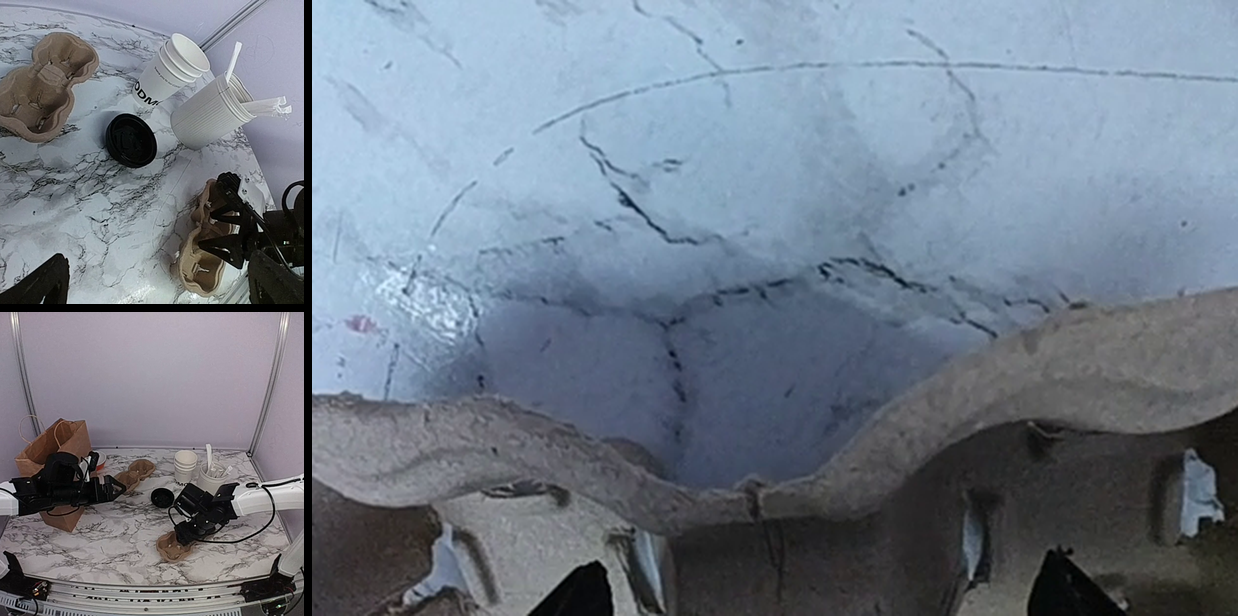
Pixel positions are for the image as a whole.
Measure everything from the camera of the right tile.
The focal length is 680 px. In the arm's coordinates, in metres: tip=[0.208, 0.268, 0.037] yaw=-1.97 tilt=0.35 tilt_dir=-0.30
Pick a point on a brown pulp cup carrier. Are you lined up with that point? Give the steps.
Brown pulp cup carrier: at (1028, 443)
Where the gripper would land: (822, 604)
Offset right in the picture ≈ 0.036 m
Offset up in the picture ≈ 0.017 m
Picture right, in the arm's axes = (cos(yaw), sin(yaw)) = (cos(-1.97), sin(-1.97)) = (-0.389, -0.921)
Picture up, in the arm's axes = (-sin(yaw), cos(yaw)) = (0.921, -0.389)
Move = offset right * picture right + offset up * picture up = 0.036 * (-0.389, -0.921) + 0.017 * (0.921, -0.389) = (0.002, -0.040) m
Goal = tip + move = (0.208, 0.268) + (0.002, -0.040) = (0.210, 0.228) m
Length of the move = sqrt(0.002^2 + (-0.040)^2) = 0.040 m
Lined up (within 0.02 m)? 0.040 >= 0.02, so no
